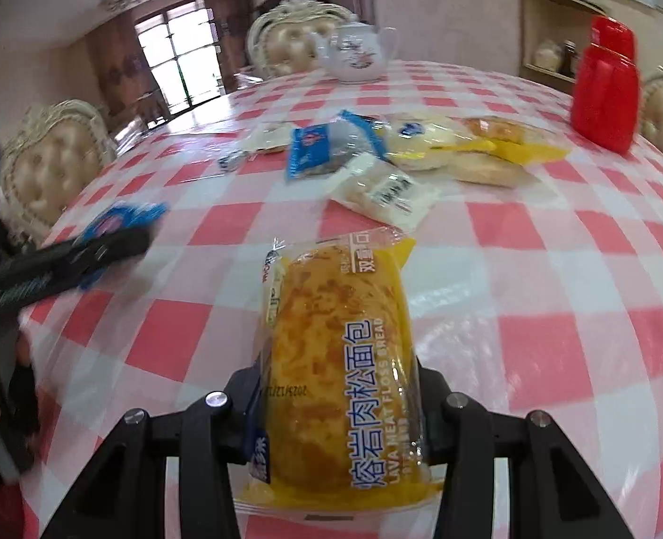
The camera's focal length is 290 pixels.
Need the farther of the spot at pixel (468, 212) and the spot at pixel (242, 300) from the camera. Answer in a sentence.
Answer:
Looking at the spot at pixel (468, 212) and the spot at pixel (242, 300), the one further back is the spot at pixel (468, 212).
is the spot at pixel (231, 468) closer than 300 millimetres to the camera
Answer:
yes
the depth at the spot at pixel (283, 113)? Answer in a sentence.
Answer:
The estimated depth of the spot at pixel (283, 113) from the camera is 435 millimetres.
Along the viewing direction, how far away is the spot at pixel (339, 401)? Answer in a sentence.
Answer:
The distance between the lens and the spot at pixel (339, 401) is 79 millimetres.
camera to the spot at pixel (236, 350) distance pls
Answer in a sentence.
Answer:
The z-distance from the camera to the spot at pixel (236, 350) is 151 millimetres.
